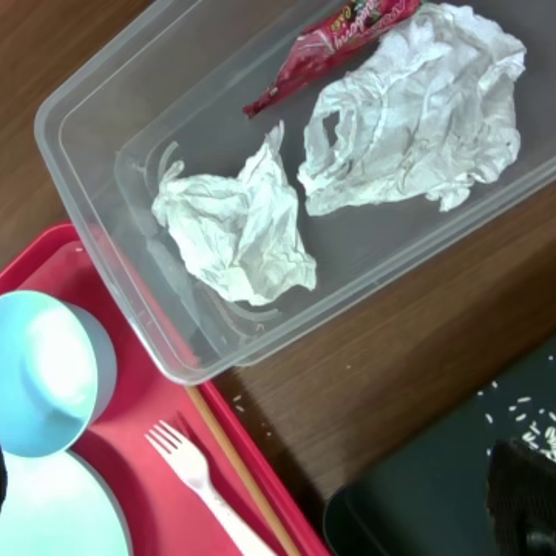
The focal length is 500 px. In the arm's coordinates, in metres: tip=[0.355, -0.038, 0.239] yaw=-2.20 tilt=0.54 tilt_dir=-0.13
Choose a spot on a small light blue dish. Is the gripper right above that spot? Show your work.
Small light blue dish: at (37, 352)
Spot straight below the gripper: (349, 344)
Gap right in the image ~ -0.244 m
Gap up in the image ~ -0.015 m
Image right, in the arm's axes = (cos(yaw), sin(yaw)) = (cos(-2.20), sin(-2.20)) = (-0.589, -0.808)
Image up, in the arm's axes = (-sin(yaw), cos(yaw)) = (0.808, -0.589)
Move = gap right * image right + gap up * image up = -0.244 * (-0.589, -0.808) + (-0.015) * (0.808, -0.589) = (0.132, 0.206) m
New position = tip + move = (0.355, -0.038) + (0.132, 0.206) = (0.487, 0.168) m
Length of the move = sqrt(0.132**2 + 0.206**2) = 0.245 m
Lined up (within 0.02 m)? 0.245 >= 0.02, so no
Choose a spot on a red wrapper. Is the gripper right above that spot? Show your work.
Red wrapper: at (332, 39)
Spot straight below the gripper: (349, 344)
Gap right in the image ~ -0.007 m
Gap up in the image ~ 0.195 m
Image right, in the arm's axes = (cos(yaw), sin(yaw)) = (cos(-2.20), sin(-2.20)) = (-0.589, -0.808)
Image up, in the arm's axes = (-sin(yaw), cos(yaw)) = (0.808, -0.589)
Move = gap right * image right + gap up * image up = -0.007 * (-0.589, -0.808) + 0.195 * (0.808, -0.589) = (0.162, -0.109) m
New position = tip + move = (0.355, -0.038) + (0.162, -0.109) = (0.517, -0.147) m
Length of the move = sqrt(0.162**2 + (-0.109)**2) = 0.195 m
Lined up (within 0.02 m)? 0.195 >= 0.02, so no
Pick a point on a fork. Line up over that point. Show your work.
Fork: at (178, 450)
Spot straight below the gripper: (349, 344)
Gap right in the image ~ -0.121 m
Gap up in the image ~ -0.079 m
Image right, in the arm's axes = (cos(yaw), sin(yaw)) = (cos(-2.20), sin(-2.20)) = (-0.589, -0.808)
Image up, in the arm's axes = (-sin(yaw), cos(yaw)) = (0.808, -0.589)
Move = gap right * image right + gap up * image up = -0.121 * (-0.589, -0.808) + (-0.079) * (0.808, -0.589) = (0.007, 0.144) m
New position = tip + move = (0.355, -0.038) + (0.007, 0.144) = (0.362, 0.106) m
Length of the move = sqrt(0.007**2 + 0.144**2) = 0.144 m
Lined up already (within 0.02 m)? 0.144 >= 0.02, so no
